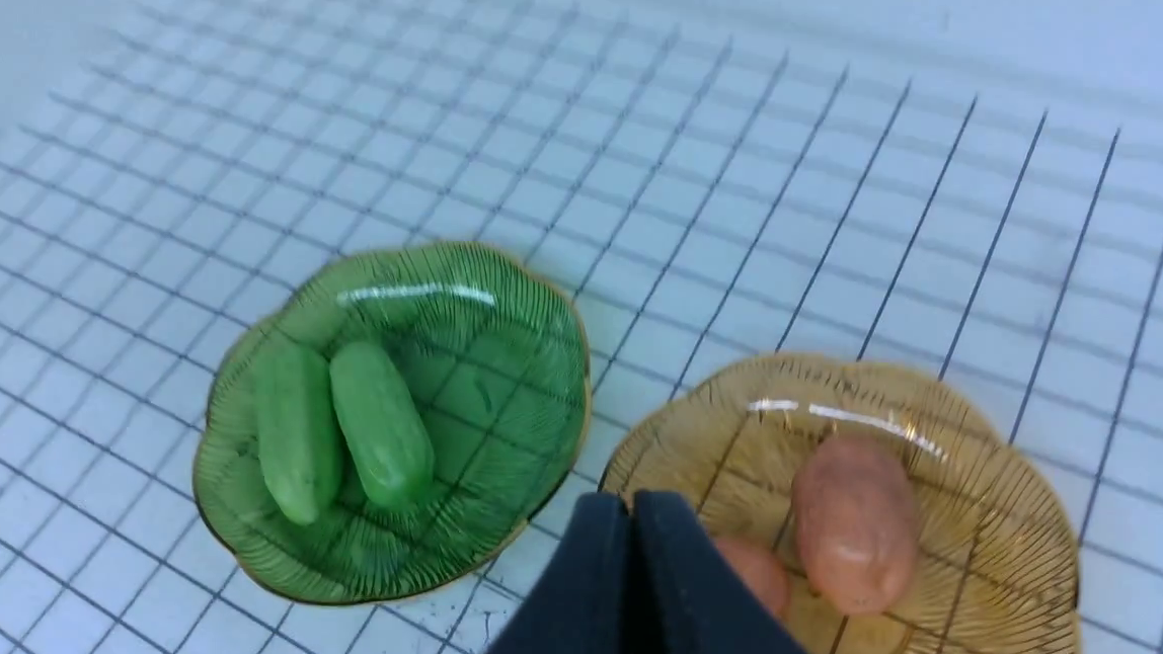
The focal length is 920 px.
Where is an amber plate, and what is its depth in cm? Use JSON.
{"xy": [717, 448], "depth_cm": 54.5}
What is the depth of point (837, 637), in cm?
48.2
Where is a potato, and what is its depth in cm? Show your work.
Position in the image: (852, 494)
Edges: (850, 436), (863, 614)
Size in the image = sqrt((863 - 850)**2 + (614 - 436)**2) = 178 px
Actual size ~ 9.0 cm
Distance = focal length * actual size / size in the image = 920 * 9.0 / 178 = 46.5 cm
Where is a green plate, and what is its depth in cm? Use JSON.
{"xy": [479, 329], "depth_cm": 62.1}
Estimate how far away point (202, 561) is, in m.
0.57
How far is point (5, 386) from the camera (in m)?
0.67
